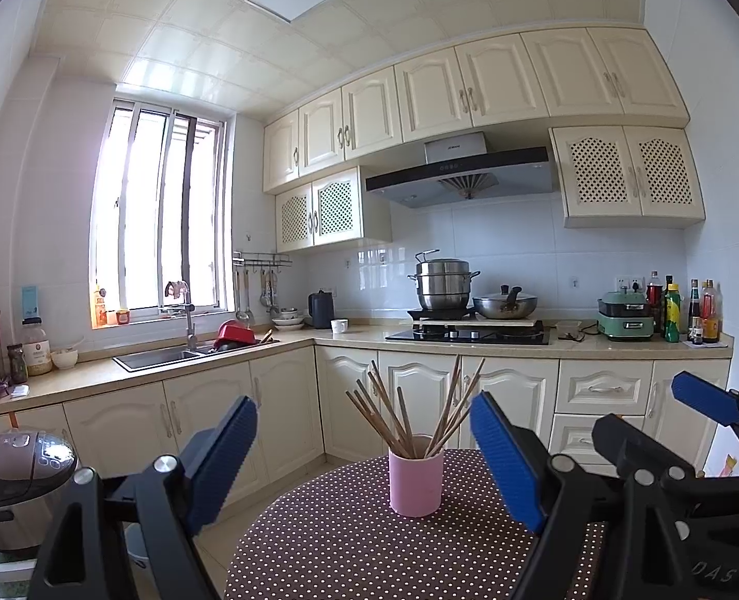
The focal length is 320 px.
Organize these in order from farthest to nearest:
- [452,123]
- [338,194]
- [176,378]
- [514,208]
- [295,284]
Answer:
[295,284] → [338,194] → [514,208] → [452,123] → [176,378]

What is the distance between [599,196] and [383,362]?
135.2cm

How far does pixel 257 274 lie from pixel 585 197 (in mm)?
2124

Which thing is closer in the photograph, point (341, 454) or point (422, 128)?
point (422, 128)

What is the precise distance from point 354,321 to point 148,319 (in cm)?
141.0

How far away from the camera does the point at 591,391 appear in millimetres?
995

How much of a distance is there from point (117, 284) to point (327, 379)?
1.359 m

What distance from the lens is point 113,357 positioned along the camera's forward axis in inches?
50.29

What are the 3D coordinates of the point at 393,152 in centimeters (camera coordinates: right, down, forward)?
(13.8, -83.6, 165.5)

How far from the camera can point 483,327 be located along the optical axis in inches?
55.23

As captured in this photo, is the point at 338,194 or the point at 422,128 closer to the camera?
the point at 422,128

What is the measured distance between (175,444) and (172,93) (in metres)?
2.082

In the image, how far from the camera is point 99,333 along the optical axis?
4.116 feet

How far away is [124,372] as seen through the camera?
1.003m

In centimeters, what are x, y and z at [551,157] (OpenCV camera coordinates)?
(97.2, -77.0, 137.8)

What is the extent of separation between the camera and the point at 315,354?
71.51 inches

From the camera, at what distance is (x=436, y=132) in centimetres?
142.1

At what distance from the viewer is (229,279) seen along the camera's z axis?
2.015 metres

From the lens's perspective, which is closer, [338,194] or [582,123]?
[582,123]

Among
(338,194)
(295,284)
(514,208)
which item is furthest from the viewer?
(295,284)

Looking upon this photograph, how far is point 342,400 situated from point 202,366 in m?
0.816

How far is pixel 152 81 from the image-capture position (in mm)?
1281

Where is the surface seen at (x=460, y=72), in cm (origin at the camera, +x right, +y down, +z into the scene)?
(48.0, -120.1, 130.4)
